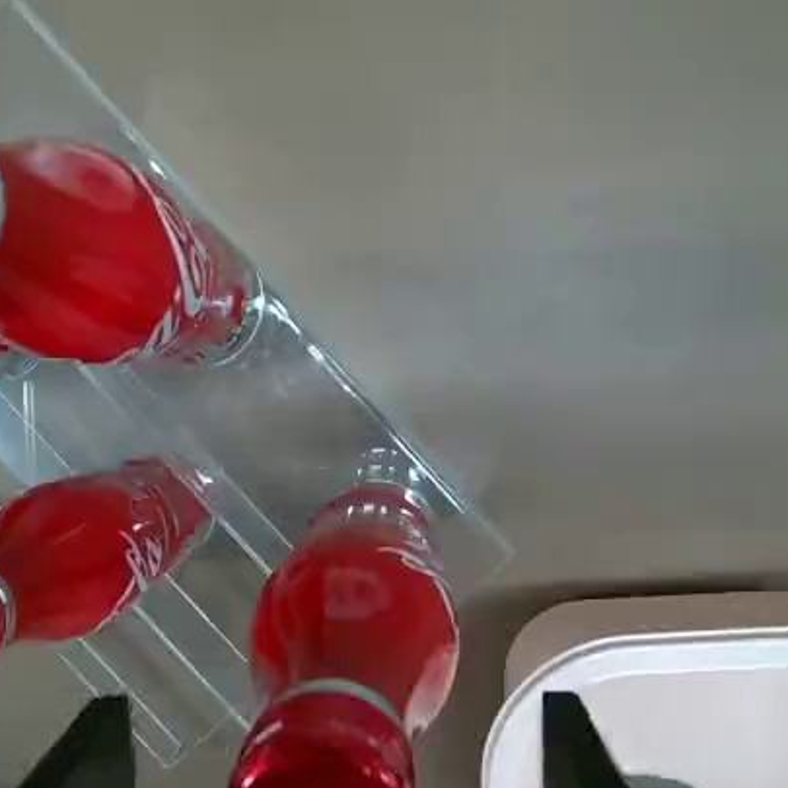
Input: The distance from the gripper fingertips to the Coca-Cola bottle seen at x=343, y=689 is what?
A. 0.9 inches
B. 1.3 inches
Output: B
